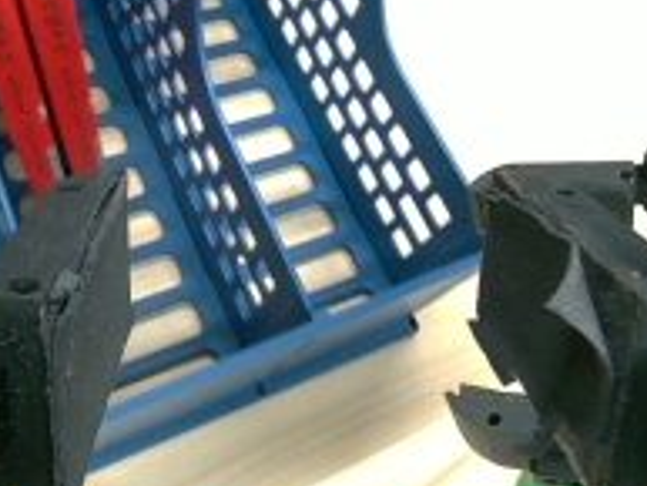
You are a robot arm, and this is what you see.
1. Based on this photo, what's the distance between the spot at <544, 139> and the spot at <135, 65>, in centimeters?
approx. 23.9 centimeters
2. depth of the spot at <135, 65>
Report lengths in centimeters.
approx. 33.5 centimeters
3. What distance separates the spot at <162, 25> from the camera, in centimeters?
approx. 28.7 centimeters
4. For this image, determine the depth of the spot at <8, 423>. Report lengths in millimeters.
approx. 73 millimeters
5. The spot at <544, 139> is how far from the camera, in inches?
approx. 17.1 inches
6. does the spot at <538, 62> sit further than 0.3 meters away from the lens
yes
